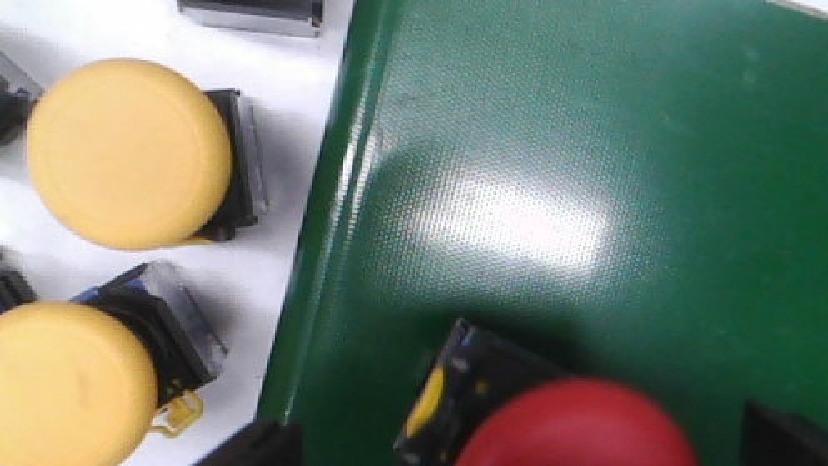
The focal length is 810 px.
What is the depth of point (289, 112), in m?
0.237
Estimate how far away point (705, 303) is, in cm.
19.1
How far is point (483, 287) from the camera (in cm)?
18.2
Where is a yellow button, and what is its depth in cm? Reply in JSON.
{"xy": [129, 145], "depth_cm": 16.4}
